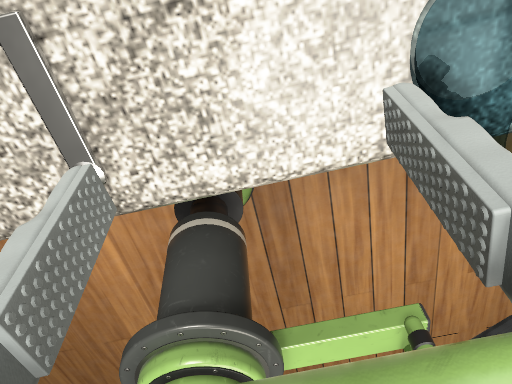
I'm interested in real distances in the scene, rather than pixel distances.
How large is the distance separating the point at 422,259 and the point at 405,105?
1.742 metres

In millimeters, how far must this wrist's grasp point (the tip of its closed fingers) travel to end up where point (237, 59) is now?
128

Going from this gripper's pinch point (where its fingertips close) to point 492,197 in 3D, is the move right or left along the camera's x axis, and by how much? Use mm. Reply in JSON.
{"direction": "right", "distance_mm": 53}

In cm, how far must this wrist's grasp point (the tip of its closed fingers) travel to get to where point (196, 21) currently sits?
13.1

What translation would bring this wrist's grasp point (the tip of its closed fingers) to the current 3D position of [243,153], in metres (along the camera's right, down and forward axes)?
(-0.003, -0.014, 0.146)

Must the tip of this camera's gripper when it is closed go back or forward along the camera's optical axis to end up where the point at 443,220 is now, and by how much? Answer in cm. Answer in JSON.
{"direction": "back", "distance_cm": 4.3}

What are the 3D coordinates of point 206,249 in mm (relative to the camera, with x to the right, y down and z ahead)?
(-61, 71, 494)

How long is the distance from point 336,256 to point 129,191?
56.71 inches

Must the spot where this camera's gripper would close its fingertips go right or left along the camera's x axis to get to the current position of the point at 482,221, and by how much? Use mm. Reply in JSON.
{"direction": "right", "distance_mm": 52}

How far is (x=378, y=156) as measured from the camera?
0.995ft

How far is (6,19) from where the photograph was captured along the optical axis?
0.737 ft

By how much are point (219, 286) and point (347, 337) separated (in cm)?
14.9

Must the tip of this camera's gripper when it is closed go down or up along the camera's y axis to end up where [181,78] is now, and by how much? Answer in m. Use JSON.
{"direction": "up", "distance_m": 0.059}

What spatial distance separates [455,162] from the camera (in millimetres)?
92

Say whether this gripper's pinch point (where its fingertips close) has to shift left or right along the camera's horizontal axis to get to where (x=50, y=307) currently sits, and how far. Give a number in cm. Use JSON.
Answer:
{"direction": "left", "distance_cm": 4.8}

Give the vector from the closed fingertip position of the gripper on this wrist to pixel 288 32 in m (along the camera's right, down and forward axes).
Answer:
(0.026, -0.084, 0.100)

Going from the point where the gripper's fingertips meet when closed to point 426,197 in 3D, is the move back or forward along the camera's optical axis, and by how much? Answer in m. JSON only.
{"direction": "back", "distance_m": 0.031}

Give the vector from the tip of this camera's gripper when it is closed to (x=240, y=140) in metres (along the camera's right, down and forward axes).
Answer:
(-0.005, -0.023, 0.140)

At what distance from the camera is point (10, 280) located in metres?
0.098

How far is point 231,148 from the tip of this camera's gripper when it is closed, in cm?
14.5
